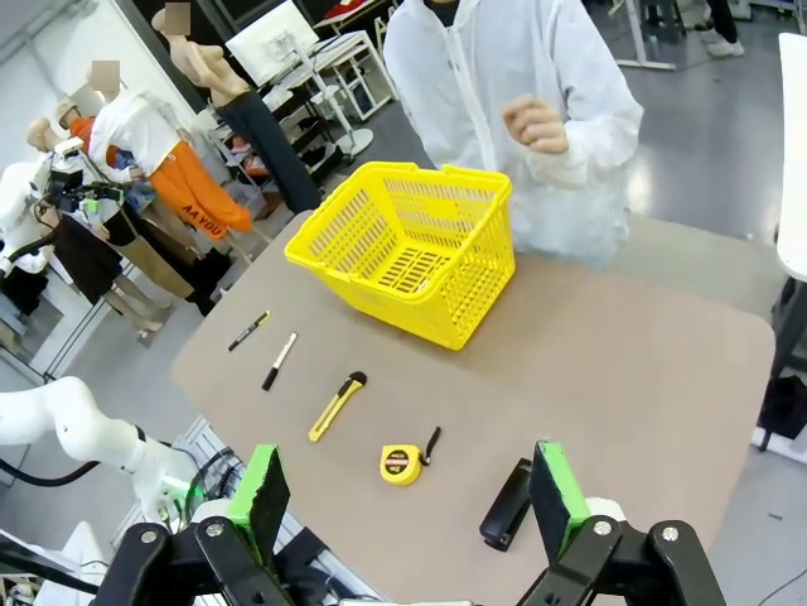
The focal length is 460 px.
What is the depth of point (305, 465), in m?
0.730
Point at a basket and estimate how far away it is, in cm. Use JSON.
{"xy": [410, 243], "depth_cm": 94.6}
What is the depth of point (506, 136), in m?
0.775
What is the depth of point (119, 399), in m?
2.835
